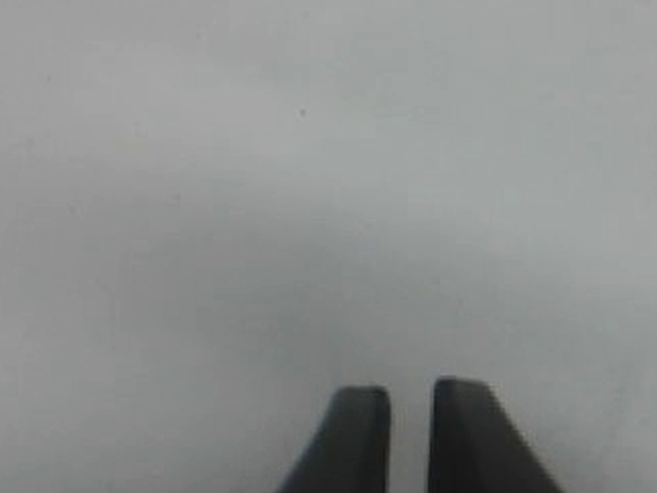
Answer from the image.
<question>How far would I have to move to get from the spot at pixel column 643, row 418 to the spot at pixel column 175, row 410 in a straight line, in inches?</question>
<answer>4.6 inches</answer>
<question>If you stretched a string from the spot at pixel column 617, row 27 straight to the spot at pixel column 57, row 193, how long would it be, in inches?</question>
<answer>5.2 inches</answer>
<question>From this vantage point, how far off is the spot at pixel column 246, row 197, in inches?</question>
<answer>9.2 inches</answer>
<question>Tell me the distance between the camera and the spot at pixel column 57, row 193. (Unit: inches)</question>
<answer>9.1 inches</answer>
<question>Work out how far the spot at pixel column 617, row 27 is from the camera's viewpoint. (Unit: inches)</question>
<answer>9.1 inches</answer>
